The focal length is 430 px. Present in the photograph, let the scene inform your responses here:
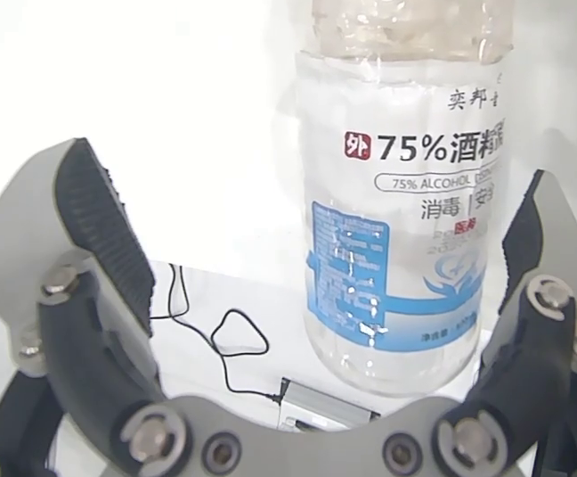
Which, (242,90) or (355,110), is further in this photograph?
(242,90)

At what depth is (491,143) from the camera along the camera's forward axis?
0.099 meters

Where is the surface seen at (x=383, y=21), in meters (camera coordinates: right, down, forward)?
(0.021, -0.048, 0.087)

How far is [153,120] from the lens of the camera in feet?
0.680

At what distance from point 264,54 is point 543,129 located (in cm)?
11.2

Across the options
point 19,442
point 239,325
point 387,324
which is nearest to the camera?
point 19,442

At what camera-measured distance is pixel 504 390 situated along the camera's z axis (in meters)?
0.072

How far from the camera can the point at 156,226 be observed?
0.813 ft

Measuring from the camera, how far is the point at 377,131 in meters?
0.095

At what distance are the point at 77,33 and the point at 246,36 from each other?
0.300ft

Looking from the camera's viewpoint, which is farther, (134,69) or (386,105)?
(134,69)

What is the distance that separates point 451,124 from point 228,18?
0.377 ft

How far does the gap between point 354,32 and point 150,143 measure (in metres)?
0.153

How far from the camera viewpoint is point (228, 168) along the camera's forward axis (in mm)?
206

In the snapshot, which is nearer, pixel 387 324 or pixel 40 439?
pixel 40 439

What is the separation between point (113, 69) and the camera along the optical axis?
200 millimetres

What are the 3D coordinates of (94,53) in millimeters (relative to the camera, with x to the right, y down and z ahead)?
(-95, -88, 198)

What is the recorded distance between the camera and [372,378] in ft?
0.424

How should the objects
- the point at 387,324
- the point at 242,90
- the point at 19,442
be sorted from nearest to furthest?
1. the point at 19,442
2. the point at 387,324
3. the point at 242,90

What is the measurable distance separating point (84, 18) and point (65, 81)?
0.039m

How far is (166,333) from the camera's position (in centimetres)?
136.3

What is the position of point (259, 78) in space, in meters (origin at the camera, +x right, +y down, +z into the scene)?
(-0.013, -0.067, 0.174)

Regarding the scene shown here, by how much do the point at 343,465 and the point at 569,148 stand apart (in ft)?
0.458
